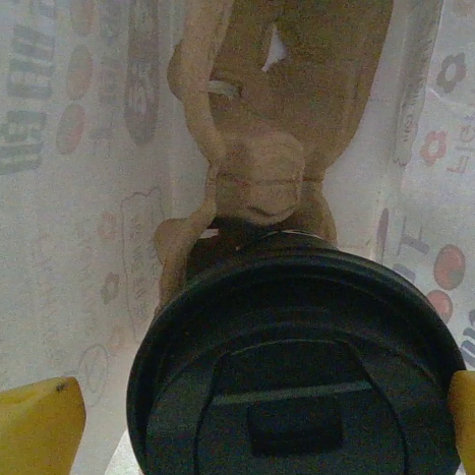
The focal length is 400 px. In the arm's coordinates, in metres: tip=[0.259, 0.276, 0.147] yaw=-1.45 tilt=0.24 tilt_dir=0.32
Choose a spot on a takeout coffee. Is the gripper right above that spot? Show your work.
Takeout coffee: at (296, 392)
Spot straight below the gripper: (266, 394)
Offset right in the image ~ 0.007 m
Offset up in the image ~ 0.005 m
Image right, in the arm's axes = (cos(yaw), sin(yaw)) = (cos(-1.45), sin(-1.45)) = (0.121, -0.993)
Image up, in the arm's axes = (-sin(yaw), cos(yaw)) = (0.993, 0.121)
Move = offset right * image right + offset up * image up = 0.007 * (0.121, -0.993) + 0.005 * (0.993, 0.121) = (0.006, -0.006) m
New position = tip + move = (0.259, 0.276) + (0.006, -0.006) = (0.265, 0.270) m
Distance to move = sqrt(0.006**2 + (-0.006)**2) = 0.008 m
Lined up (within 0.02 m)? 0.008 < 0.02, so yes
